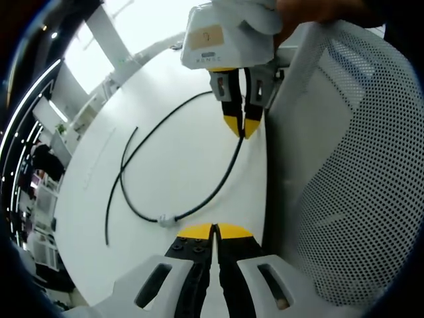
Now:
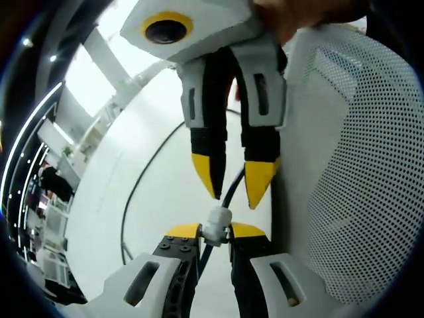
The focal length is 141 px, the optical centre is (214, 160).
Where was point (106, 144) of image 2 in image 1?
[99, 122]
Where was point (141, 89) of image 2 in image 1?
[141, 67]
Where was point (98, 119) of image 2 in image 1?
[94, 97]
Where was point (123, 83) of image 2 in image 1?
[123, 60]
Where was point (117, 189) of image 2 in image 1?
[107, 166]
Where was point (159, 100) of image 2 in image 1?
[158, 79]
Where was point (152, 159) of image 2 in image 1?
[144, 137]
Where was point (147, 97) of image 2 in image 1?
[146, 75]
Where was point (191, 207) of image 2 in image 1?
[181, 187]
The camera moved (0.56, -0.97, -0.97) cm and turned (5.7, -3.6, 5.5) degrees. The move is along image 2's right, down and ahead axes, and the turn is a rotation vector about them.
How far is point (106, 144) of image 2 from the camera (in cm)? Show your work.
In image 1: (99, 122)
Lens distortion: too large to triangulate
Estimated depth ≈ 73.4 cm
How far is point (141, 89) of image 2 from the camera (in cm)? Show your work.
In image 1: (141, 67)
Lens distortion: too large to triangulate
Estimated depth ≈ 134.9 cm
